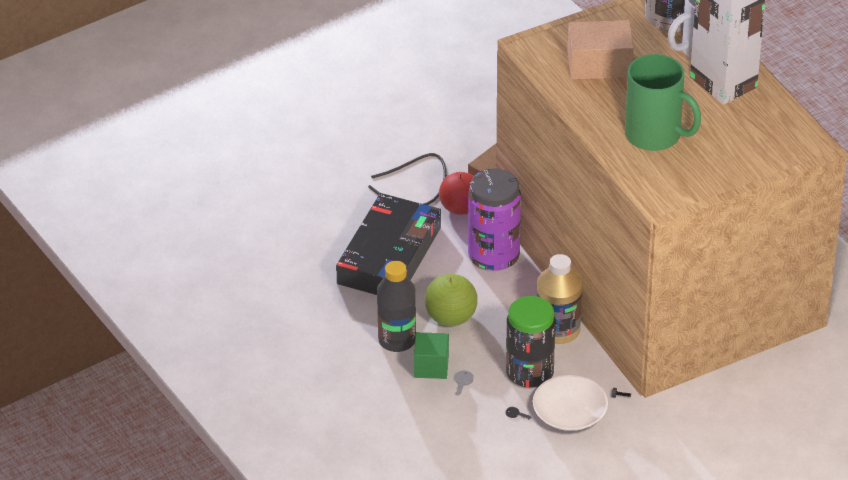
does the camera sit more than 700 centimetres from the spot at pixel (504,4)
No
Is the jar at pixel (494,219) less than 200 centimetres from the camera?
No
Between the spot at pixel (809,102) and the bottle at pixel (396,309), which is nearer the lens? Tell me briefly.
The bottle at pixel (396,309) is nearer the lens.
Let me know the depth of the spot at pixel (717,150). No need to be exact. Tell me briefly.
Roughly 413 centimetres.
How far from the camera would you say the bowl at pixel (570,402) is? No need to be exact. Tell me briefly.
Estimated at 424 centimetres.
